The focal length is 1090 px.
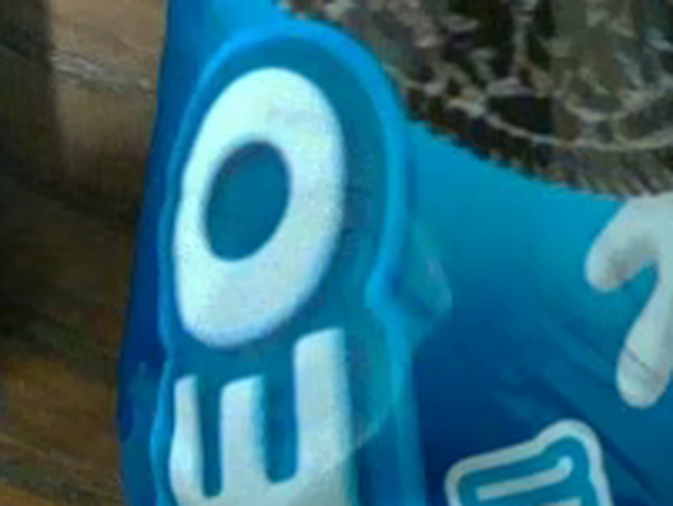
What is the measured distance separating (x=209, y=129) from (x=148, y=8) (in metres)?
0.034

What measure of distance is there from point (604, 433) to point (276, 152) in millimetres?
27

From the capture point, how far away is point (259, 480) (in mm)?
70

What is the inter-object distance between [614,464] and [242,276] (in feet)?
0.086

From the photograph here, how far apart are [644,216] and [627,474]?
1.6cm

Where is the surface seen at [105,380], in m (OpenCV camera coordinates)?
(-0.021, 0.011, 0.102)

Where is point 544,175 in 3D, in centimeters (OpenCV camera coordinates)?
(1.3, -0.5, 6.6)

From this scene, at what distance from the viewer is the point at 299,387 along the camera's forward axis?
68mm

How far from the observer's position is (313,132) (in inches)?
2.64

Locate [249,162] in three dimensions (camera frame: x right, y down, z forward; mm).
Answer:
(-5, -6, 69)

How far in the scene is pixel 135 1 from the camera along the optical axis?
0.325 ft

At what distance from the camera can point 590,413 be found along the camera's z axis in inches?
2.68

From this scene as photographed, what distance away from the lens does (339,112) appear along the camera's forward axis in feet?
0.219

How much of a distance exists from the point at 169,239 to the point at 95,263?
3.1cm

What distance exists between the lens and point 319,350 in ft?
0.223

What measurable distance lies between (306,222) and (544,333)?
0.053ft

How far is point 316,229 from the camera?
2.66 inches

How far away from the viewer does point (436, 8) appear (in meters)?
0.065
